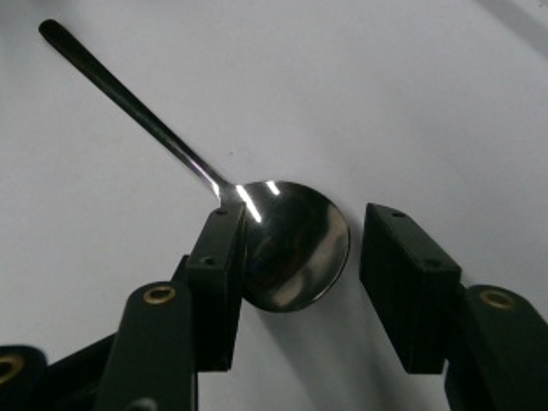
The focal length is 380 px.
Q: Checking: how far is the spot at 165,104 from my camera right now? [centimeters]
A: 14.9 cm
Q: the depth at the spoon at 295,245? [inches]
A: 3.8 in
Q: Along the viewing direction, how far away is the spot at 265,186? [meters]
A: 0.109 m
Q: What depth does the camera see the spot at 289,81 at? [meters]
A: 0.141 m
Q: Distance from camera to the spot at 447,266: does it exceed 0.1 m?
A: No
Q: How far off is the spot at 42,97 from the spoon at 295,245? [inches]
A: 5.5 in
